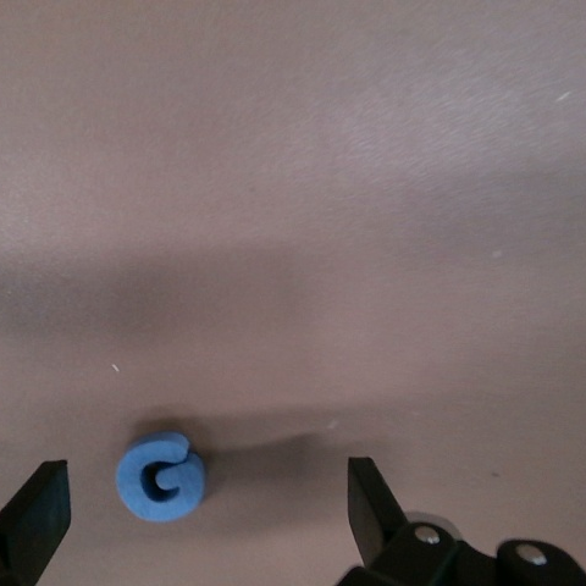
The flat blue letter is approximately 3 cm in width.
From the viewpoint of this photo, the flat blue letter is 17 cm away.
